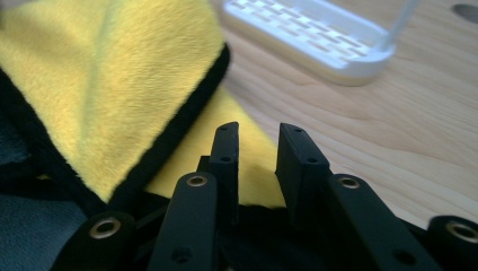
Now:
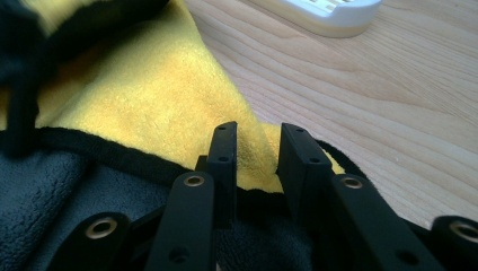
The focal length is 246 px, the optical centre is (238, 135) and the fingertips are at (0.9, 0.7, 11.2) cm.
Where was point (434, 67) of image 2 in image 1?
[439, 117]
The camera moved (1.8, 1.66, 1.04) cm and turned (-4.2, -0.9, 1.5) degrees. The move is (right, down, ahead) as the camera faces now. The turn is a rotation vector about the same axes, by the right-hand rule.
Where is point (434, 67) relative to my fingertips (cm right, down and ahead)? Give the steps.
In image 1: (439, 117)
Lens distortion: small
With the camera's turn undone = (439, 117) rotated by (4.2, 0.9, -1.5) degrees = (447, 93)
Shift in y = 93 - 67 = 26 px
Pixels from centre = 93 - 135 = -42 px
Depth = (focal length × move down - pixels from centre × move ahead) / shift = (246 × 1.66 - (-42) × 1.04) / 26 = (408.36 - (-43.68)) / 26 = 452.04 / 26 = 17.4 cm
Right of the camera ≈ 14.0 cm
Down from the camera ≈ -4.9 cm
From the fingertips = (right, down, depth) - fingertips = (14.0, -4.9, 17.4) - (0.9, 0.7, 11.2) = (13.1, -5.6, 6.2) cm
Between the fingers? no
